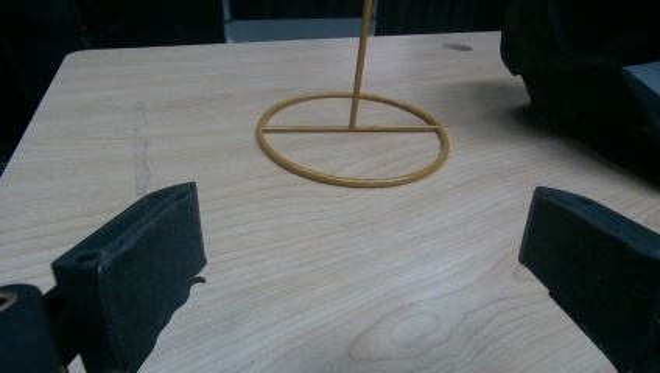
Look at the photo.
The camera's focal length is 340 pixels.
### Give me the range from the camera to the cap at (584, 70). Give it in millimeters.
256 mm

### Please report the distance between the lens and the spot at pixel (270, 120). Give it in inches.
11.8 in

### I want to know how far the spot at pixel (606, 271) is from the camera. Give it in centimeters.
6.8 cm

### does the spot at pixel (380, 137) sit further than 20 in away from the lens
no

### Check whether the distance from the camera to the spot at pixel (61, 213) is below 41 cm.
yes

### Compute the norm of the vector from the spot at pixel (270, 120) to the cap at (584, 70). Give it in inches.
10.0 in

